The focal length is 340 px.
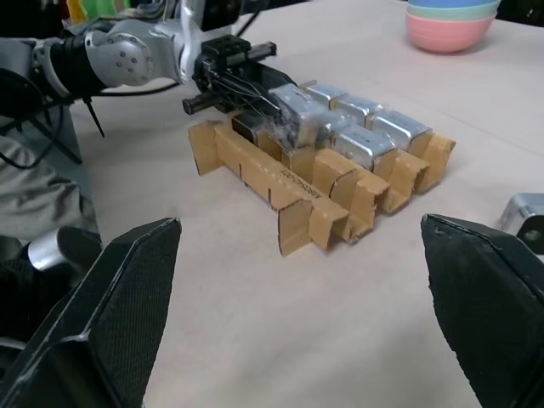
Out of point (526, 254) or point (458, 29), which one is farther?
point (458, 29)

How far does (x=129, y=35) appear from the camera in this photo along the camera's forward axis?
1.035 ft

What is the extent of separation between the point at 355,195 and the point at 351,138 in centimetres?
5.1

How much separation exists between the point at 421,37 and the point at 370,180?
359mm

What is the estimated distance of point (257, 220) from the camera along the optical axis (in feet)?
0.905

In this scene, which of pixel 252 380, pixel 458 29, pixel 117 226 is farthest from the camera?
pixel 458 29

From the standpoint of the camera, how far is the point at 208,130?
1.034ft

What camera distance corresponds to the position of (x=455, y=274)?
0.081 m

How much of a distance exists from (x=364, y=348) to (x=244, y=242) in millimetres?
114

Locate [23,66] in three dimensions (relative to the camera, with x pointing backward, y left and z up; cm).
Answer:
(-33.3, 24.5, 13.7)

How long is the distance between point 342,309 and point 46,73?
360 mm

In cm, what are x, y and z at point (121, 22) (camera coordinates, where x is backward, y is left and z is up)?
(-32.5, 14.3, 17.7)

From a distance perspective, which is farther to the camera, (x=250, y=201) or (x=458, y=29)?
(x=458, y=29)

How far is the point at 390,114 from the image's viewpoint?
299mm

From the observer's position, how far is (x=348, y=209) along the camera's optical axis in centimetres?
25.3

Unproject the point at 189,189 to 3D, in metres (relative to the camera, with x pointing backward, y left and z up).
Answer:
(-0.312, 0.072, 0.012)

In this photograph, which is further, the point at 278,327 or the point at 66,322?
the point at 278,327

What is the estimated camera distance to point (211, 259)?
249 millimetres

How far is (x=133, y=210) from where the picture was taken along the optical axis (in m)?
0.297

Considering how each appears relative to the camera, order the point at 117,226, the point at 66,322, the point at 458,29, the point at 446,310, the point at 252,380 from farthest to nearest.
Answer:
the point at 458,29, the point at 117,226, the point at 252,380, the point at 446,310, the point at 66,322

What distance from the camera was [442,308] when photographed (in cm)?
8.6

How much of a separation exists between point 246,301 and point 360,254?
0.087 m

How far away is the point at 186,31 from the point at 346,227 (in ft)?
0.688
